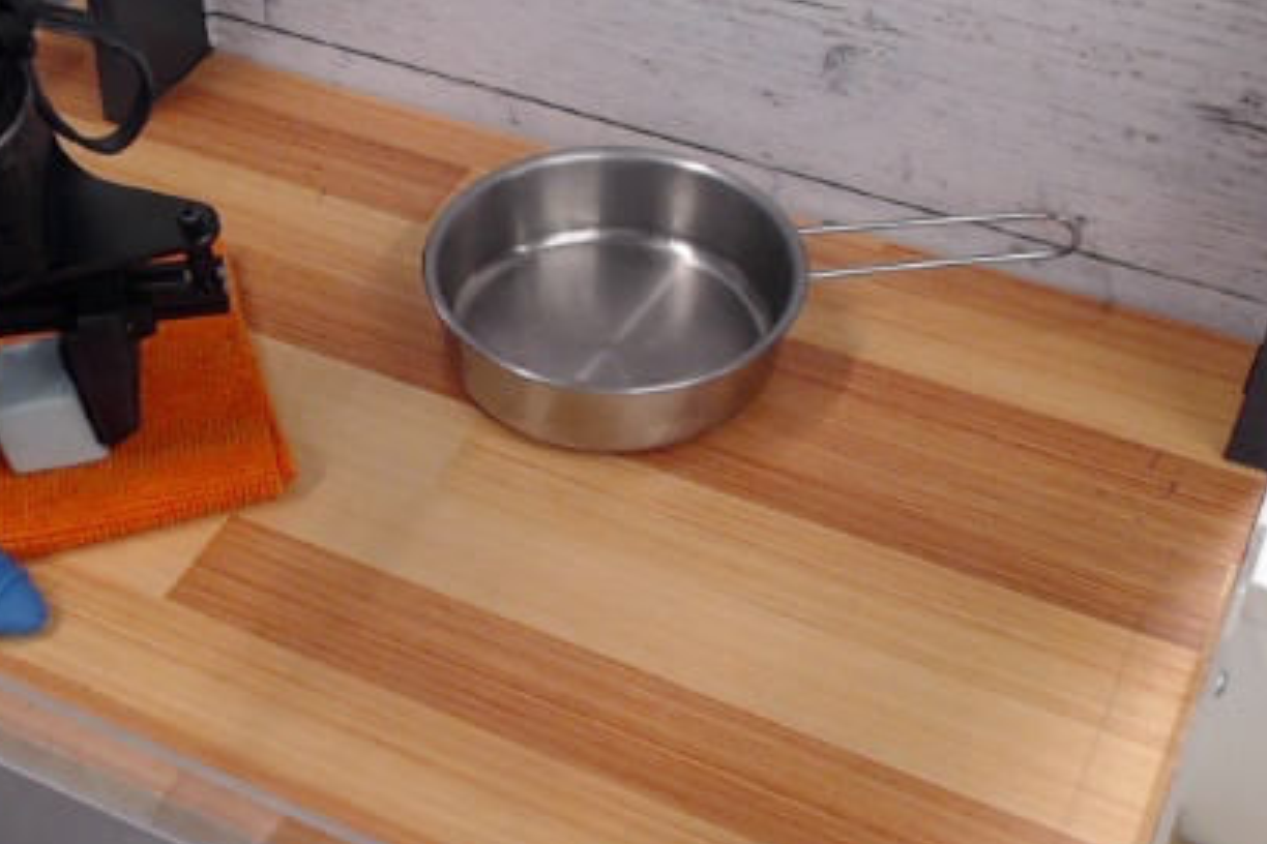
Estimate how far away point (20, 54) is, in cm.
37.5
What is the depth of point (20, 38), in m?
0.374
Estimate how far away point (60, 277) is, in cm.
42.0
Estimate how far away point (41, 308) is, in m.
0.436
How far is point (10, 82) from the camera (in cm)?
38.9
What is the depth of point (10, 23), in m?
0.368
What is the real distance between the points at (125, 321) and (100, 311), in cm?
0.6
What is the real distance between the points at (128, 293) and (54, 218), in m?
0.023
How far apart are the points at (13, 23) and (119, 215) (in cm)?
6.6
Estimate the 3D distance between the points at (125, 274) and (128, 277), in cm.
0.1
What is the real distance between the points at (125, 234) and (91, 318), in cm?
2.1
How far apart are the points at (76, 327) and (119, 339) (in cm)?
1.0
